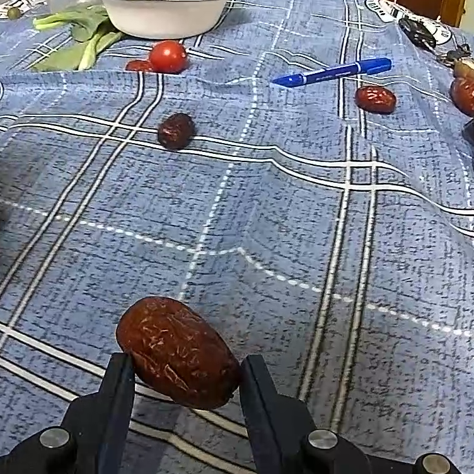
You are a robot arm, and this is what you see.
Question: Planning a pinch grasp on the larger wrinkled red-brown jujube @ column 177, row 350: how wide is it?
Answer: 1.1 inches

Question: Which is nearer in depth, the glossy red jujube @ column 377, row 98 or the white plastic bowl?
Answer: the glossy red jujube

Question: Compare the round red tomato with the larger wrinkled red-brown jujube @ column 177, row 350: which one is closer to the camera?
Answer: the larger wrinkled red-brown jujube

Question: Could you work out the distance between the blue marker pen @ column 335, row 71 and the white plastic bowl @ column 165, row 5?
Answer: 6.2 inches

